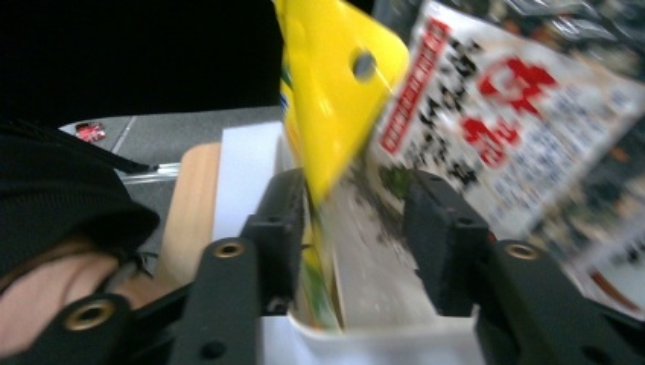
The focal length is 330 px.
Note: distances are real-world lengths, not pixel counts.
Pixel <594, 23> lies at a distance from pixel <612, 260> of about 4in.
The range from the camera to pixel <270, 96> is 50in.
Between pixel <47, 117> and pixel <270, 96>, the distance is 34in.
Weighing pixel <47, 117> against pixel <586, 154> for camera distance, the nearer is pixel <586, 154>.
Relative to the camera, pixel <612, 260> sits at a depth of 6in.
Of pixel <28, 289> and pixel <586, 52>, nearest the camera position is pixel <586, 52>.
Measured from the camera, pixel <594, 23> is 5in away.
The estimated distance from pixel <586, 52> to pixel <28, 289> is 10in.
